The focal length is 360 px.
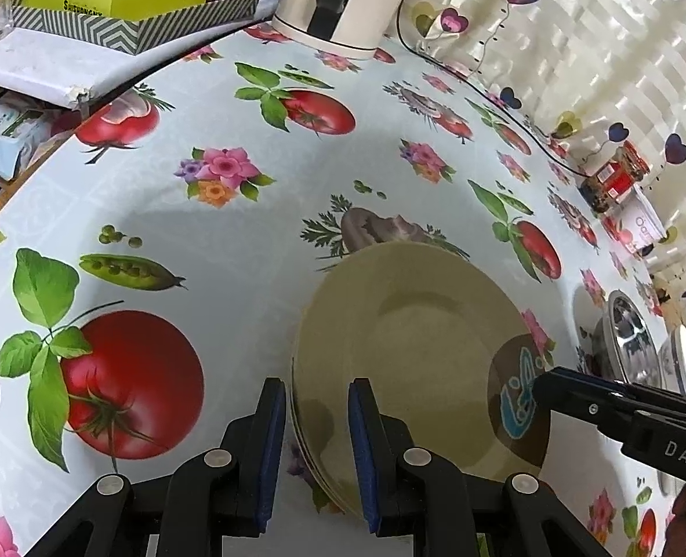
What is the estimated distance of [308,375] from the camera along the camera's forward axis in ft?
0.420

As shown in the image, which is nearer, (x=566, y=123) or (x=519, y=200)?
(x=519, y=200)

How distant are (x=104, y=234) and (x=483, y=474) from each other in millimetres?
226

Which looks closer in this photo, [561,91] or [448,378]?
[448,378]

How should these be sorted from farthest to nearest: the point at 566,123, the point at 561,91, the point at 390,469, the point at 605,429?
the point at 566,123 > the point at 561,91 > the point at 605,429 > the point at 390,469

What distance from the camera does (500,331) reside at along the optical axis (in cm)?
18.7

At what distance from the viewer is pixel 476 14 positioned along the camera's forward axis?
44.5 centimetres

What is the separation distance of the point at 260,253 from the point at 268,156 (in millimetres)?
81

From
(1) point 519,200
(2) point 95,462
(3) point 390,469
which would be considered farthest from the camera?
(1) point 519,200

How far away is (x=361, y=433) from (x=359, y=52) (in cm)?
43.5

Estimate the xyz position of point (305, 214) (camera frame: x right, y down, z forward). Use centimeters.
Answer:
(-2.2, -3.9, 21.3)

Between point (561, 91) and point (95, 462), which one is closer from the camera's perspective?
point (95, 462)

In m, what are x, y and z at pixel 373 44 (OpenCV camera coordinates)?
(0.045, -0.300, 0.388)

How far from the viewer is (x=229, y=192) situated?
200mm

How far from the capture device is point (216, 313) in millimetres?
160

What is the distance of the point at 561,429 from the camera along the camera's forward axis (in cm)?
21.1

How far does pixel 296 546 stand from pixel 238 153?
0.226 metres

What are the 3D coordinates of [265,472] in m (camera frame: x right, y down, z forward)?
(-0.017, 0.044, 0.072)

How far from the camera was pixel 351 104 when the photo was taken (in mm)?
308

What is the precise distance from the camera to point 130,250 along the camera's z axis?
0.517 feet

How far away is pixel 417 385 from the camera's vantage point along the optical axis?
0.519ft

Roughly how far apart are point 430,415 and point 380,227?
125mm

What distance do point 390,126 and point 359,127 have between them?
41 mm
